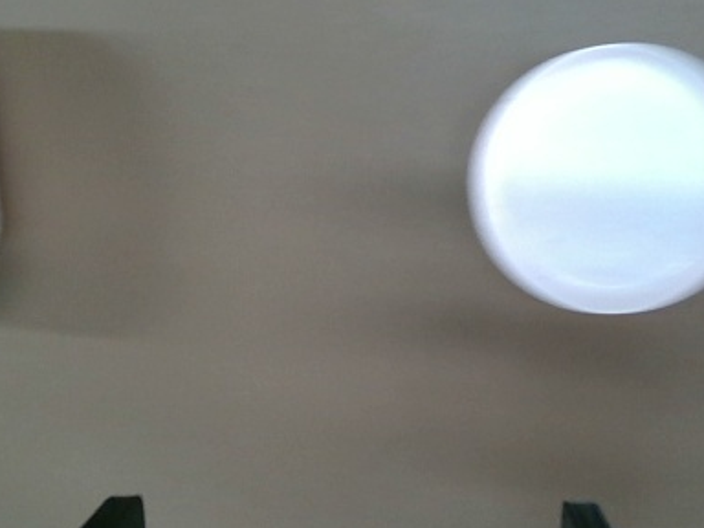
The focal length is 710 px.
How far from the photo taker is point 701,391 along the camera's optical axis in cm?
50.3

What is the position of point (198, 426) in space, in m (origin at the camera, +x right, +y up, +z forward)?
(-0.135, -0.144, 0.643)

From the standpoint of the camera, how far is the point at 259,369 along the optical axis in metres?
0.610

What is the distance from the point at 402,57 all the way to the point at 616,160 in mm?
168

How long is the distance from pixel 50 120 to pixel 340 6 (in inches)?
10.58

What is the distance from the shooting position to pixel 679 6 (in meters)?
0.446

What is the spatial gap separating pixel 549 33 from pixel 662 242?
0.542 ft

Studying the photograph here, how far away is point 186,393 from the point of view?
638mm

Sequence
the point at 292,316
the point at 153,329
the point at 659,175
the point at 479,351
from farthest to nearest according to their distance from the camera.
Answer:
the point at 153,329 > the point at 292,316 > the point at 479,351 > the point at 659,175

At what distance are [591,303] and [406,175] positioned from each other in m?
0.165

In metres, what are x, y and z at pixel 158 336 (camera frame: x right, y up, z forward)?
(-0.167, -0.063, 0.632)

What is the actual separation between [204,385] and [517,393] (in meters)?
0.271

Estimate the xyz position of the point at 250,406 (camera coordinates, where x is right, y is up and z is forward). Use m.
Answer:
(-0.087, -0.123, 0.622)

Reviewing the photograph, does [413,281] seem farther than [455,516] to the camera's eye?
No

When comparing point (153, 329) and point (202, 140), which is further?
point (153, 329)

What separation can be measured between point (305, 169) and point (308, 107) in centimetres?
4.8

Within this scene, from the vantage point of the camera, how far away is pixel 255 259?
0.585 meters

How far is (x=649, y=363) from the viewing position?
0.510 m

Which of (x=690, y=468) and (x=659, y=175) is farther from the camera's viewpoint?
(x=690, y=468)

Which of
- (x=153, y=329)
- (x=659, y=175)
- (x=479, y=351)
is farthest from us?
(x=153, y=329)

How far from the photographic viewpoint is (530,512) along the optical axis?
22.35 inches

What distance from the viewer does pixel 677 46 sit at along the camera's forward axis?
45.2cm

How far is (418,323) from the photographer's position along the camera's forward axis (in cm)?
55.7
